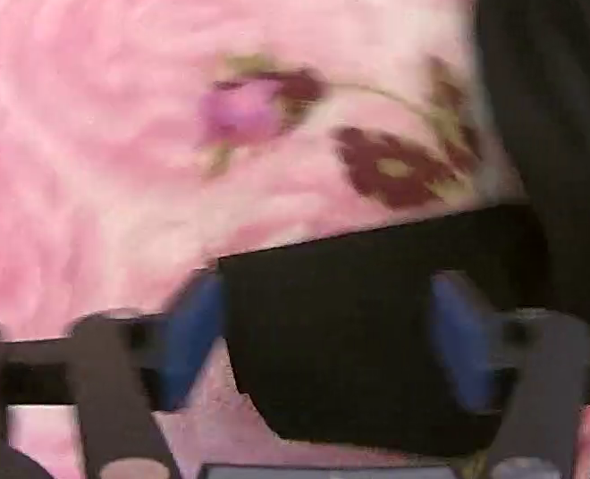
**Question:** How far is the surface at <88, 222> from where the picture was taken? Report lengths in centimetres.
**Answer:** 25.5 cm

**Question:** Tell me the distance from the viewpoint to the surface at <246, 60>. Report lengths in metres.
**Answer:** 0.267 m

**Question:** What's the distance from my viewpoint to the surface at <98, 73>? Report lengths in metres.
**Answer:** 0.258 m

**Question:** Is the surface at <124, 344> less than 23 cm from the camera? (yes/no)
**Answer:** Yes

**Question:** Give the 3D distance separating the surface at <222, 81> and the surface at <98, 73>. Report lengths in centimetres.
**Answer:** 5.2 cm

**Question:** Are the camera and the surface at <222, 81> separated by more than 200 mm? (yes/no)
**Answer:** Yes

